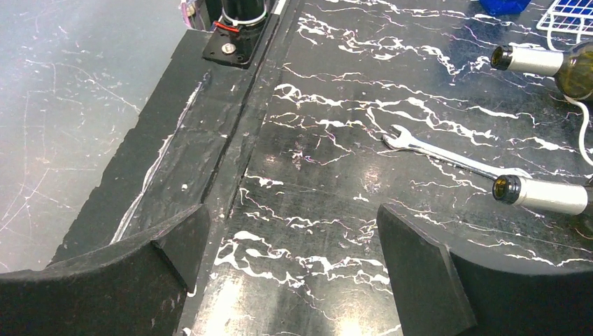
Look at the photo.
Input: Taking horizontal pixel position as a number rising toward the right, does the wrench at (402, 143) score lower than the bottle at (530, 192)?
[A] no
[B] yes
Output: B
Input: Would moving the bottle at (530, 192) leftward in the camera view bring it horizontally closer to the wrench at (402, 143)?
[A] yes
[B] no
Output: A
